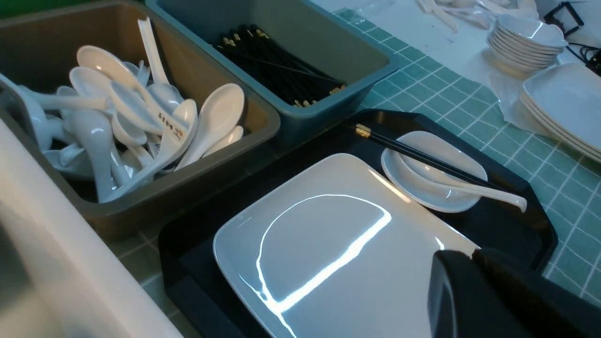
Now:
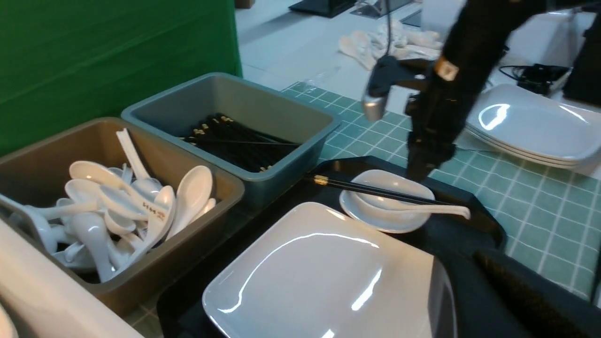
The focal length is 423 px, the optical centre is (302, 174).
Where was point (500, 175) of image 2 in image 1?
[554, 166]
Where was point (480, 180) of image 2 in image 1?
[533, 168]
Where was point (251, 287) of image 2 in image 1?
[268, 240]
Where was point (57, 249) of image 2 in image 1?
[51, 146]
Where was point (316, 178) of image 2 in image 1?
[358, 127]
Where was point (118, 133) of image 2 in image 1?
[140, 22]
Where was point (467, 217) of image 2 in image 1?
[523, 209]
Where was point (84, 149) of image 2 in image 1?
[97, 33]
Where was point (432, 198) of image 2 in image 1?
[484, 178]
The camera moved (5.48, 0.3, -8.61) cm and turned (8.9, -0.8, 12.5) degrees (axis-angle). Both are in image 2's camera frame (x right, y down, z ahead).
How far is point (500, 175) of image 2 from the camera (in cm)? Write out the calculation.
Same point in image 1: (554, 166)
Lens distortion: small
Without the rotation = (554, 166) rotated by (-8.9, 0.8, -12.5) degrees = (561, 176)
Shift in x = 561 - 500 = 61 px
Pixels from centre = 561 - 302 = 259 px
Depth = (focal length * move right - pixels from centre * move ahead) / shift = (423 * 5.48 - 259 * (-8.61)) / 61 = (2318.04 - (-2229.99)) / 61 = 4548.03 / 61 = 74.6 cm
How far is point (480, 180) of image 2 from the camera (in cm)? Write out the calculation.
Same point in image 1: (533, 168)
Lens distortion: small
Without the rotation = (533, 168) rotated by (-8.9, 0.8, -12.5) degrees = (541, 183)
Shift in x = 541 - 480 = 61 px
Pixels from centre = 541 - 302 = 239 px
Depth = (focal length * move right - pixels from centre * move ahead) / shift = (423 * 5.48 - 239 * (-8.61)) / 61 = (2318.04 - (-2057.79)) / 61 = 4375.83 / 61 = 71.7 cm
